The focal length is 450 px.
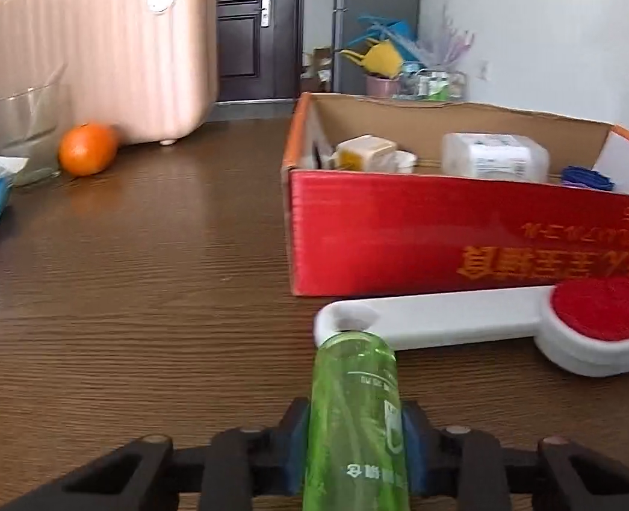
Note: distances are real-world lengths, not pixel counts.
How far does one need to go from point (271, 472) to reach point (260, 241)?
20.4cm

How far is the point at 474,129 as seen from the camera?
395 mm

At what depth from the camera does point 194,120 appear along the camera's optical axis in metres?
0.486

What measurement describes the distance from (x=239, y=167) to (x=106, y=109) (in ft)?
0.637

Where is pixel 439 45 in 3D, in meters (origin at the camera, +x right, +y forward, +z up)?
(0.666, 2.257, 1.191)

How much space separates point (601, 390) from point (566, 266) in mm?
76

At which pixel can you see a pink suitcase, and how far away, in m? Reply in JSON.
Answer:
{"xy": [102, 50], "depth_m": 0.423}

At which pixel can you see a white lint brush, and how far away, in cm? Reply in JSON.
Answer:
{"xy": [541, 324], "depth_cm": 18.1}

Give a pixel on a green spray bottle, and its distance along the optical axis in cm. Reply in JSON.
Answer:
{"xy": [357, 435], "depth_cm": 11.4}

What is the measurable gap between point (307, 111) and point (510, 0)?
1.571 meters

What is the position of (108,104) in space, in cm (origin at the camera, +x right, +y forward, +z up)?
(-23.7, 45.6, 17.6)

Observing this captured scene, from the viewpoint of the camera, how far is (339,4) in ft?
8.550

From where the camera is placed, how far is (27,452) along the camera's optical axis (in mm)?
144

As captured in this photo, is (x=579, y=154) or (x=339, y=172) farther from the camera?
(x=579, y=154)

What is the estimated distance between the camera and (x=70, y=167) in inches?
16.11

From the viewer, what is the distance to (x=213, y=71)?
0.516 metres

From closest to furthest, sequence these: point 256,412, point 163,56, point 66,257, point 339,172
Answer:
point 256,412 → point 339,172 → point 66,257 → point 163,56

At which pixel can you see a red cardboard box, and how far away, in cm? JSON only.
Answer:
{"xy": [481, 236], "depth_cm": 20.9}

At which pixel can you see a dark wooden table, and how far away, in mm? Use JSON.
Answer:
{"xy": [120, 321], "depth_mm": 218}

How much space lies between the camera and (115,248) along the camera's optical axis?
0.286 meters

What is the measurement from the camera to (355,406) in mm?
122

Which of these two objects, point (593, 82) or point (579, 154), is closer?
point (579, 154)
